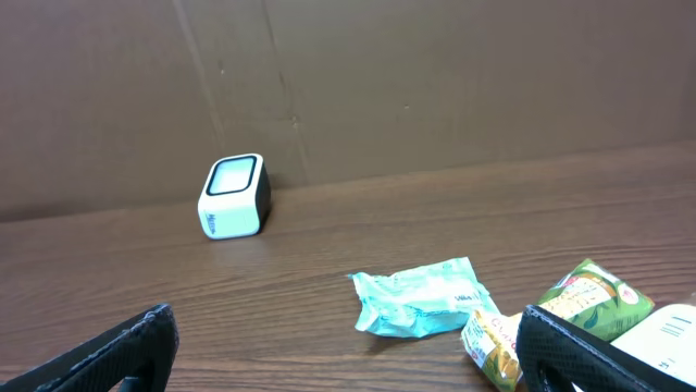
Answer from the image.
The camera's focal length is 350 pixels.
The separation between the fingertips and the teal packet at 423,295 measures 24.4 cm.
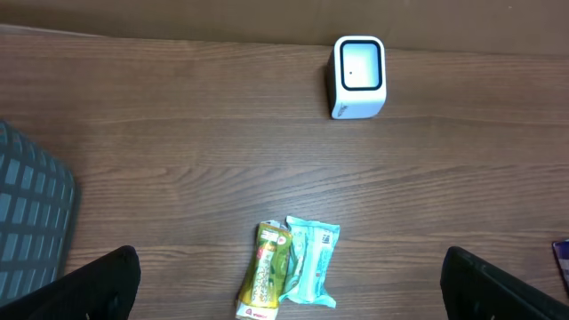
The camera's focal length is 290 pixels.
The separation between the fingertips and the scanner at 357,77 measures 44.1 cm.
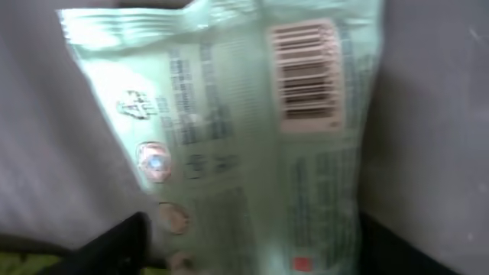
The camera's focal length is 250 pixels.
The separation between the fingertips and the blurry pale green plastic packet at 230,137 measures 3.7 cm.
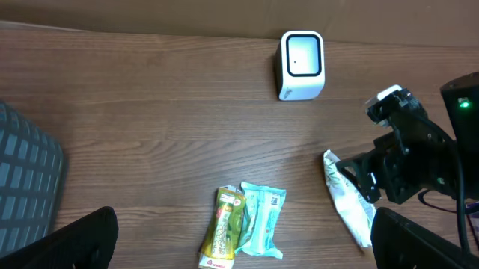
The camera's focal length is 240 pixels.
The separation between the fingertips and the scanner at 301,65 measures 44.4 cm.
